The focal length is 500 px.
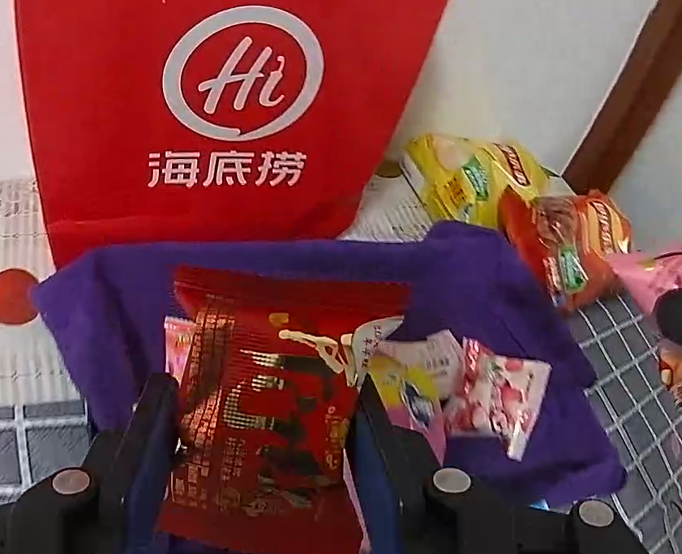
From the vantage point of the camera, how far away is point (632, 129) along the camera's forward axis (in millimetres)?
604

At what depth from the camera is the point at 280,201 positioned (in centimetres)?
32.3

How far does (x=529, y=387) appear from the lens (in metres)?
0.322

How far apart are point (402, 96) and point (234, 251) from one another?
146mm

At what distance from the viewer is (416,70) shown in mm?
279

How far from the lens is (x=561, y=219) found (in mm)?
415

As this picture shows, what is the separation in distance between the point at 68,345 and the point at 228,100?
0.519 feet

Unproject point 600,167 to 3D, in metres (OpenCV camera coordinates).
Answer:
(0.392, -0.155, 0.659)

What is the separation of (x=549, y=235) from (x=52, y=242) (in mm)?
388

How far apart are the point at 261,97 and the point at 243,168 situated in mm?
52

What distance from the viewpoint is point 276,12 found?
211mm

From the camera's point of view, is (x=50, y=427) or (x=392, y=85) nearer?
(x=50, y=427)

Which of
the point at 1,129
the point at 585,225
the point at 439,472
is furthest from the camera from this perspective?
the point at 585,225

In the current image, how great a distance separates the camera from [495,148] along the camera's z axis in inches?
18.73

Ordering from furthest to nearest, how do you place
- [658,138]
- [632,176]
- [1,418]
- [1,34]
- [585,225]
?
[632,176]
[658,138]
[585,225]
[1,34]
[1,418]

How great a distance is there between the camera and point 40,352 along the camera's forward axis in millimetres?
263

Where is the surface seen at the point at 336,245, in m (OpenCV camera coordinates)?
(-0.003, -0.022, 0.349)

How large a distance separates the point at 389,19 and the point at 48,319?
9.95 inches

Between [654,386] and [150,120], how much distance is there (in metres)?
0.491

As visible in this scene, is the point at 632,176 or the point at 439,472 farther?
the point at 632,176

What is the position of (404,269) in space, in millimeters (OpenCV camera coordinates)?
(48, -5, 375)

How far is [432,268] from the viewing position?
1.265 feet

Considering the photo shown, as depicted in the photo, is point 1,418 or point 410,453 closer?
point 410,453
